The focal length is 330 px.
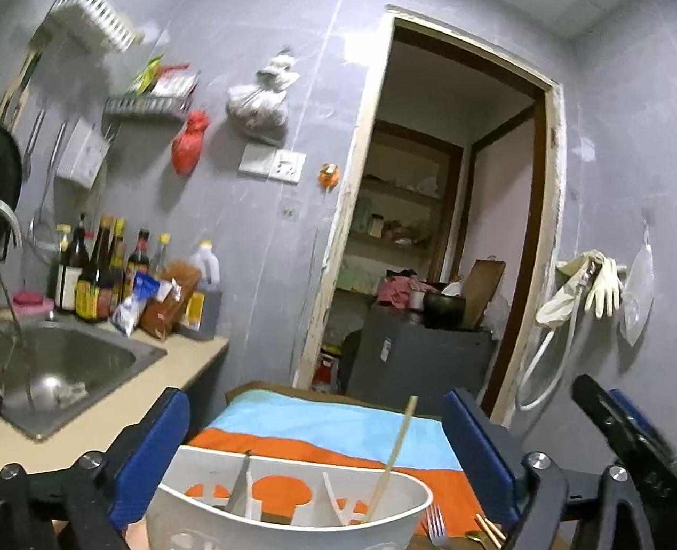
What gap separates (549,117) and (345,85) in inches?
32.69

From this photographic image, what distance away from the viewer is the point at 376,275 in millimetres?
2265

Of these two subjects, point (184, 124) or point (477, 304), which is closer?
point (184, 124)

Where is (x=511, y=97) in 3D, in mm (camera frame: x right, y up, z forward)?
(1048, 1069, 1550)

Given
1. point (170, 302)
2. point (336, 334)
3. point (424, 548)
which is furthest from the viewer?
point (336, 334)

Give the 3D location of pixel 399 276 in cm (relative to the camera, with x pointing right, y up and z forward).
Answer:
(40.6, -0.4, 214.6)

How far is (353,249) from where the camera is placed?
226.5cm

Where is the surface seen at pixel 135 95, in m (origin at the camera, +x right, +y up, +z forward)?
(-0.566, 0.537, 0.705)

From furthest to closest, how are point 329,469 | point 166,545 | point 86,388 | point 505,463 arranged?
point 86,388
point 329,469
point 166,545
point 505,463

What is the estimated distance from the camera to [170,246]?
33.18 inches

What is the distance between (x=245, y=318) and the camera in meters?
0.874

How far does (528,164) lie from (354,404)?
1.475 metres

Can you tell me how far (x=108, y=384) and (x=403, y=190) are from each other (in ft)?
7.082

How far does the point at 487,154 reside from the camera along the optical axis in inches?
73.74

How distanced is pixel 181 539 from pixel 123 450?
0.402 ft

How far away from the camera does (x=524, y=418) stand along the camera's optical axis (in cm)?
95.1

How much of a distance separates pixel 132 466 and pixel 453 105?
2.472 meters

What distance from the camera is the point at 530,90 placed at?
105.8 centimetres

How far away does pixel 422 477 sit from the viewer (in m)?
0.403

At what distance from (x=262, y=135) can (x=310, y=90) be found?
0.217 metres

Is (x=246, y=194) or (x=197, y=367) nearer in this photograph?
(x=197, y=367)

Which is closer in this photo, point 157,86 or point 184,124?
point 157,86

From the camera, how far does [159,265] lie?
0.826 m
